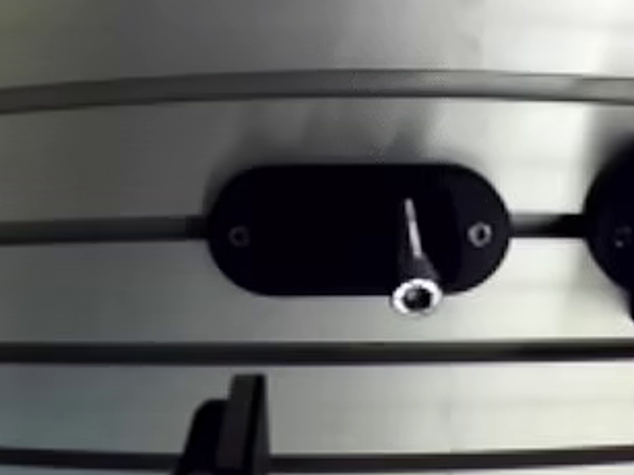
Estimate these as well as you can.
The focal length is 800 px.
[request] From where the camera is, is pixel (x=112, y=455) the more distant one compared to pixel (x=467, y=122)?
[reply] yes
[request] Work out how far pixel (x=157, y=151) is from the camera's viewpoint. No need to be exact.
[reply] 27cm
[request] i need the depth for pixel (x=420, y=96)
No need to be exact.
[reply] 27cm
